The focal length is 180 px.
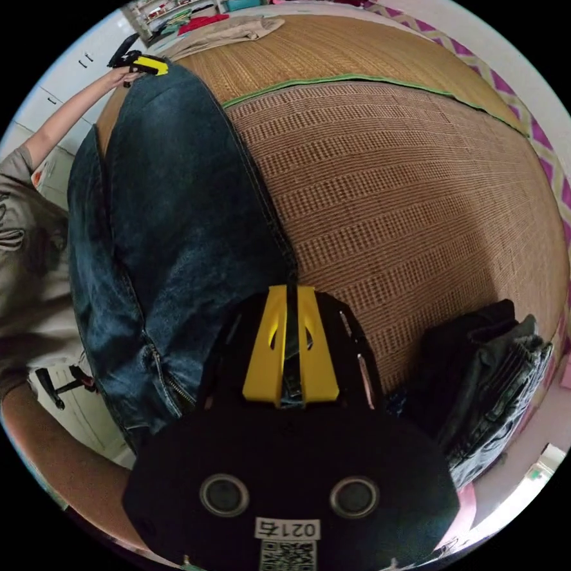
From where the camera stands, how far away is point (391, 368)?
232 millimetres

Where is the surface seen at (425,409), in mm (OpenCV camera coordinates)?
(204, 181, 180)

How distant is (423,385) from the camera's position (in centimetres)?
20.3

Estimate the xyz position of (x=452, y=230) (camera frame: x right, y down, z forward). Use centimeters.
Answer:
(28.7, -9.9, 22.7)

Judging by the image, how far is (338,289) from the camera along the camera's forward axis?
0.760 ft

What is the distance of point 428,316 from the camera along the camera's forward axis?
0.753 ft

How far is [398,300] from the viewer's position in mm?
227

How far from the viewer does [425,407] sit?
18.2cm

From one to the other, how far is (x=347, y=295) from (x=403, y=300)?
0.279 ft

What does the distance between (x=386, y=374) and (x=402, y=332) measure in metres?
0.07

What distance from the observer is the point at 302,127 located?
9.47 inches

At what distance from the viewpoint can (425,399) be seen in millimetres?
190

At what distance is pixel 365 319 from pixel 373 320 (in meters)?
0.01

